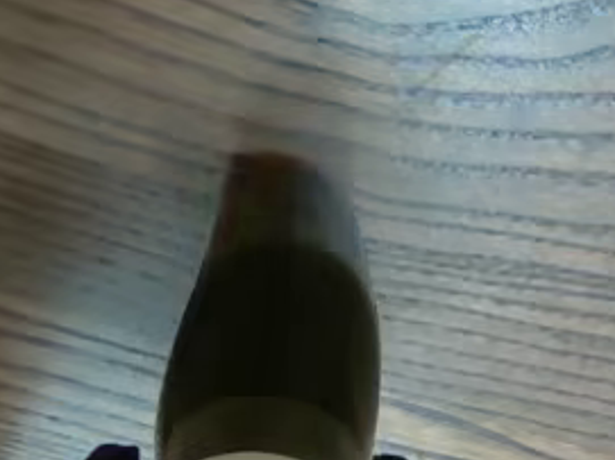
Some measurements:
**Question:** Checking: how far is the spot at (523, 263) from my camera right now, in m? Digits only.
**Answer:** 0.179

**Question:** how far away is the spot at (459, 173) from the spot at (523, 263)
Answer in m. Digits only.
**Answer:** 0.028

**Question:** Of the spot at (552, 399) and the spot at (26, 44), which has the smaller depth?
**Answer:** spot at (26, 44)

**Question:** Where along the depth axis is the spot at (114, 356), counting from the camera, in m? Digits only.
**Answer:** 0.185

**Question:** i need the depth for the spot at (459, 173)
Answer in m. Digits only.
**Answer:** 0.171

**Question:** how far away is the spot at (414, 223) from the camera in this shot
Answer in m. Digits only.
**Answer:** 0.175

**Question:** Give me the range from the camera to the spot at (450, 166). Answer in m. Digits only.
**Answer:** 0.170

